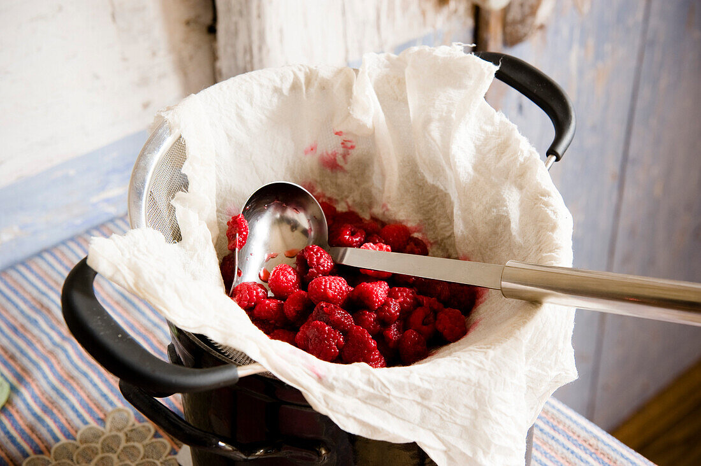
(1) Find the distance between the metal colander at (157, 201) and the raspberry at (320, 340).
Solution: Estimated: 11.8 cm.
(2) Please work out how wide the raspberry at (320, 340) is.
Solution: Maybe 2.2 cm.
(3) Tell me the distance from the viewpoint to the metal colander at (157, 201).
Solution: Roughly 50.9 cm.
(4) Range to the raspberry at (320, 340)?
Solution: Estimated at 47.3 cm.
